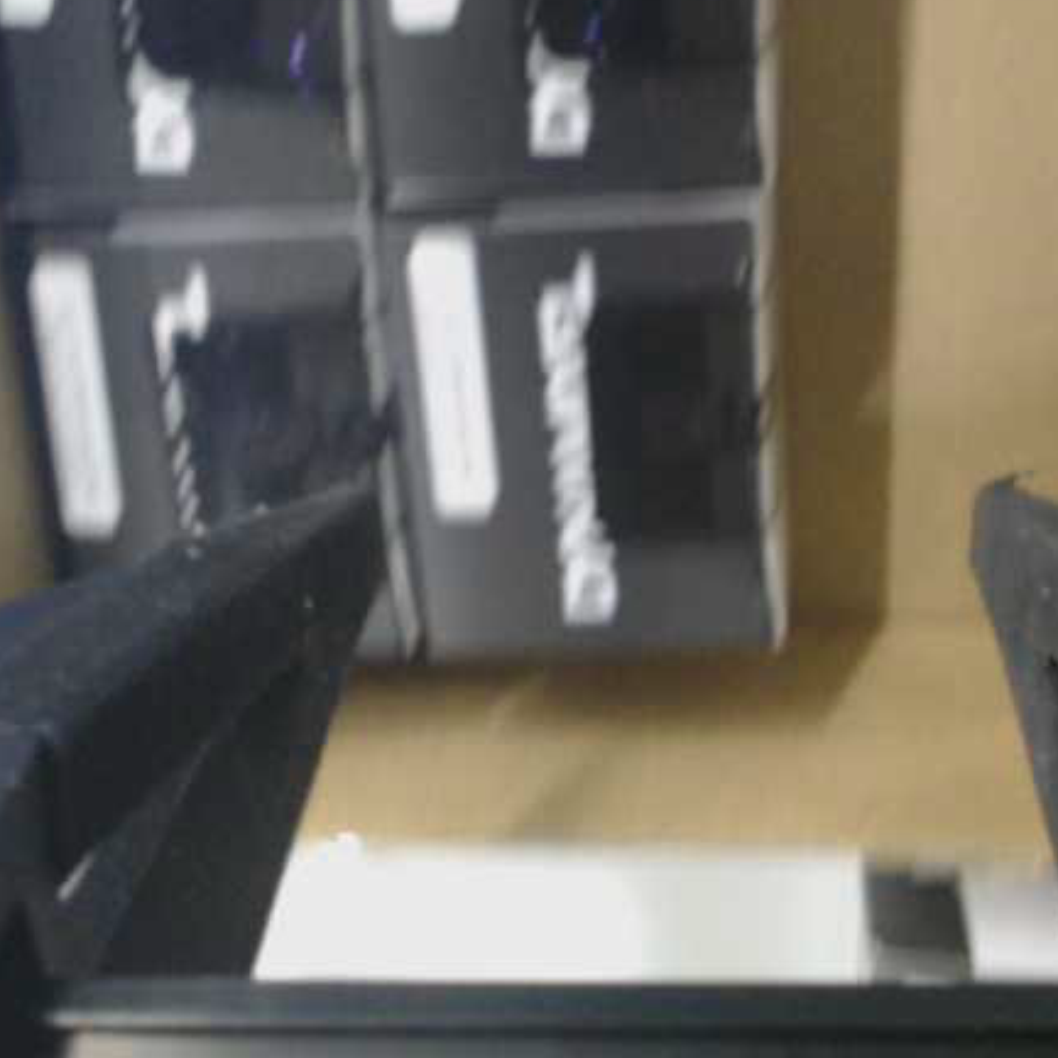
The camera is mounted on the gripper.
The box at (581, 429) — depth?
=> ~20.3 centimeters
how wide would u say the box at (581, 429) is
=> ~4.8 centimeters
